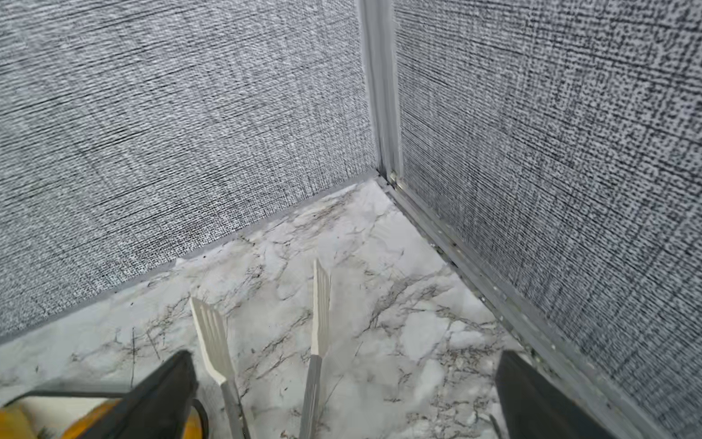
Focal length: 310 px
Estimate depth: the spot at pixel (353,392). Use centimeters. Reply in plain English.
The camera is separated from the spot at pixel (353,392) by 31.1 cm.

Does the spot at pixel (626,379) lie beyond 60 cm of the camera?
no

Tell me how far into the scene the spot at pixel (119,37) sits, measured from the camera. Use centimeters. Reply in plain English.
The distance from the camera to the spot at pixel (119,37) is 30.3 cm.

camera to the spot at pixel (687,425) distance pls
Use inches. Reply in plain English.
The spot at pixel (687,425) has a depth from the camera of 10.7 in.

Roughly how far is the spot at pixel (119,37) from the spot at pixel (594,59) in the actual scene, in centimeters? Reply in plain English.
Measured in 3D, the distance from the spot at pixel (119,37) to the spot at pixel (594,59) is 43.2 cm.

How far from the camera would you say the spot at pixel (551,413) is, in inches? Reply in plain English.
The spot at pixel (551,413) appears at a camera distance of 2.8 in.

